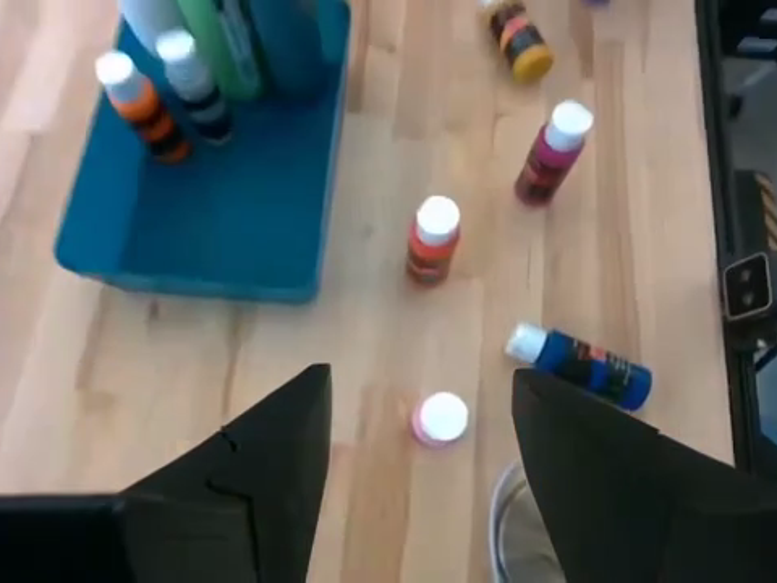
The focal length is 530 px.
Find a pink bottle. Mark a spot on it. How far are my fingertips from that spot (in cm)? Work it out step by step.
Where the fingertips would meet: pixel (424, 388), depth: about 11.0 cm
Pink bottle: pixel (442, 420), depth: about 29.2 cm
Forward = object depth - fingertip depth = 29.2 - 11.0 = 18.2 cm
Right of the fingertips: about 2.7 cm
Down from the fingertips: about 5.0 cm
Total distance = sqrt(forward^2 + right^2 + down^2) = sqrt(18.2^2 + 2.7^2 + 5.0^2) = 19.1 cm
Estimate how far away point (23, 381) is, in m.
0.400
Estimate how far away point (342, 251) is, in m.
0.428
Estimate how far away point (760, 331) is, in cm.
38.0
